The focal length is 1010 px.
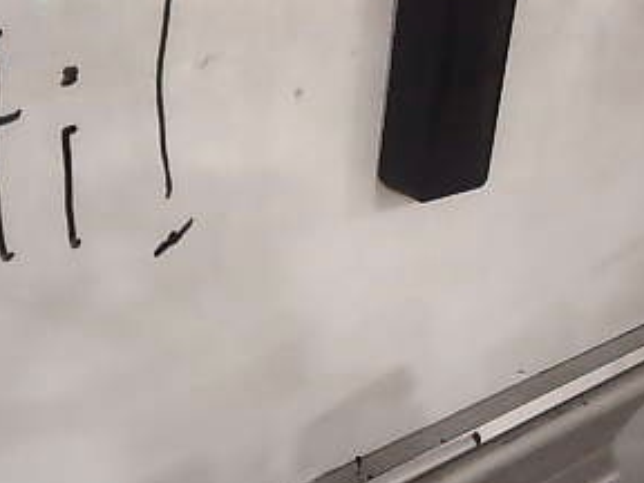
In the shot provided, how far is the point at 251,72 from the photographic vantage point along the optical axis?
0.397m

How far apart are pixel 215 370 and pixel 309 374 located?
6.1 centimetres

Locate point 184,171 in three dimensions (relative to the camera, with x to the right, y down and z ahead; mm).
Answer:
(-54, -28, 395)

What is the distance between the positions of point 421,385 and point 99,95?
276mm

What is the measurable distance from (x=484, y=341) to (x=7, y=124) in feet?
1.080

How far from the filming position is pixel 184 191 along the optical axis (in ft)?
1.307

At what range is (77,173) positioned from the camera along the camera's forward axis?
364 millimetres

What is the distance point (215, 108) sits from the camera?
0.393 m

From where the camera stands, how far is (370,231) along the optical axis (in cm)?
47.9

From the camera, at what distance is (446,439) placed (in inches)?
23.14

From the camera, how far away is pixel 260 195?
42.5 cm

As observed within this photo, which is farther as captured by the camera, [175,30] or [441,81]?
[441,81]

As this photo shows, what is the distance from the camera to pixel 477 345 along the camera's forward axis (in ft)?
1.904

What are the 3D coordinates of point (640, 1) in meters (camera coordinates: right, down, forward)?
(0.170, -0.129, 0.545)

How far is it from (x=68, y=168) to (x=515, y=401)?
0.360 m

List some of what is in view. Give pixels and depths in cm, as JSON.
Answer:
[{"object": "eraser", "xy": [452, 54], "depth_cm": 43.1}, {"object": "whiteboard", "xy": [256, 343], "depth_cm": 45.9}]

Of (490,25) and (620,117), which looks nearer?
(490,25)

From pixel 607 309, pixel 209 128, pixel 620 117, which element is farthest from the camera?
pixel 607 309
